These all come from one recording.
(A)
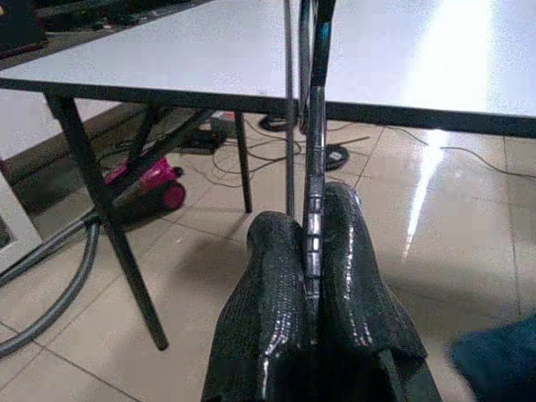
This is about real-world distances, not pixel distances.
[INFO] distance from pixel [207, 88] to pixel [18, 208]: 1010mm
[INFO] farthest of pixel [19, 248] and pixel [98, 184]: Pixel [19, 248]
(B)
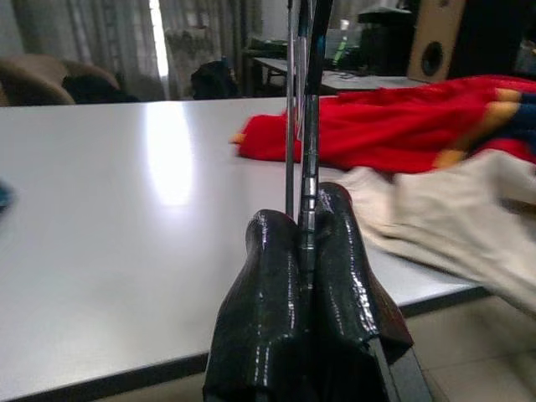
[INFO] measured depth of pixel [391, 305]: 64mm
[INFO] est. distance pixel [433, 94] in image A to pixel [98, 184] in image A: 593mm
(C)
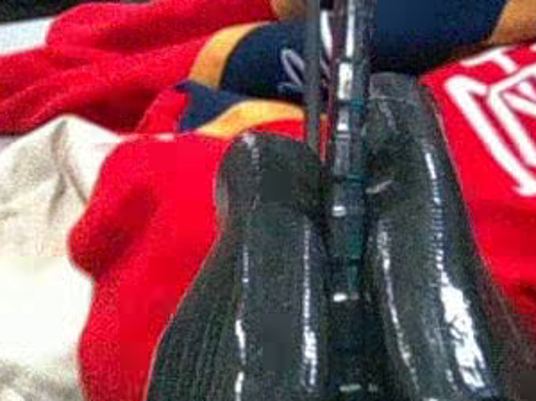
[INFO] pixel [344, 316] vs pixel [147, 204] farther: Pixel [147, 204]
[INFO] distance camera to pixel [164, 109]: 324mm
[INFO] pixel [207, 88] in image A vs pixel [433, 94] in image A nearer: Pixel [433, 94] in image A
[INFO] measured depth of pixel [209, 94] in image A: 391mm
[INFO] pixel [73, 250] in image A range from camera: 1263mm
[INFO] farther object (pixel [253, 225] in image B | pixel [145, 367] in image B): Pixel [145, 367] in image B
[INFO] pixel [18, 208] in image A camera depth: 1125mm
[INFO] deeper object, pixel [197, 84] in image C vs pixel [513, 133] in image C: Pixel [197, 84] in image C
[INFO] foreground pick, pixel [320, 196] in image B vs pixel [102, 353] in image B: Pixel [320, 196] in image B
